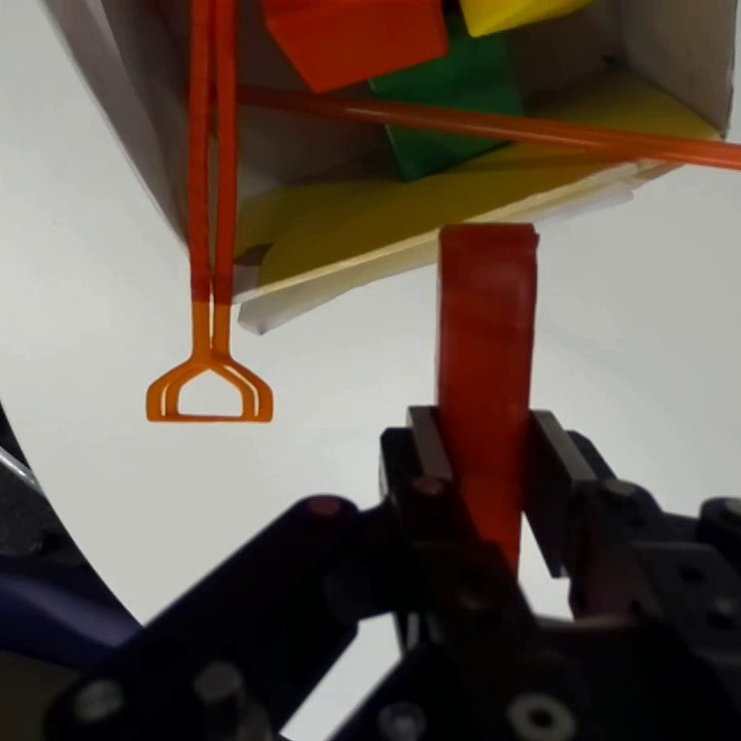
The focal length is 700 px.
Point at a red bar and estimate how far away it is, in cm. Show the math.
Location: (488, 328)
Edge pixels: (437, 396), (529, 397)
Apparent size = √((529 - 437)² + (397 - 396)²) = 92 px
Real size ≈ 2.0 cm
Distance = focal length · real size / apparent size = 700 · 2.0 / 92 = 15.2 cm
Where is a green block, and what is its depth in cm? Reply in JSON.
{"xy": [465, 76], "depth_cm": 25.1}
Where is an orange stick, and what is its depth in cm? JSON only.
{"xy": [725, 154], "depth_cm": 21.0}
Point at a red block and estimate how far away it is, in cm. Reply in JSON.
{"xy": [358, 41], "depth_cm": 21.9}
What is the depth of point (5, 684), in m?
0.803
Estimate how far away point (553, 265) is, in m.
0.351
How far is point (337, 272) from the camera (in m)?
0.245
